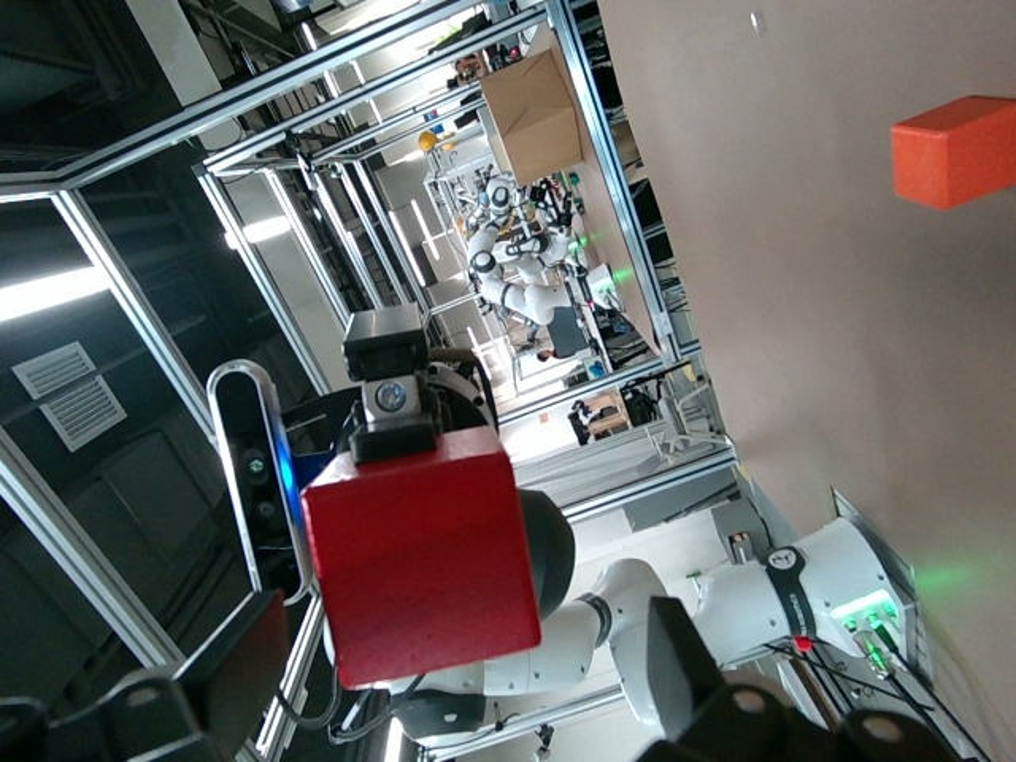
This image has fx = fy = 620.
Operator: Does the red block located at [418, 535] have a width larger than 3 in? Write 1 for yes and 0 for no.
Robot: 0
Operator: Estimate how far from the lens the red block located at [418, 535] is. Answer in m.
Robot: 0.15 m.
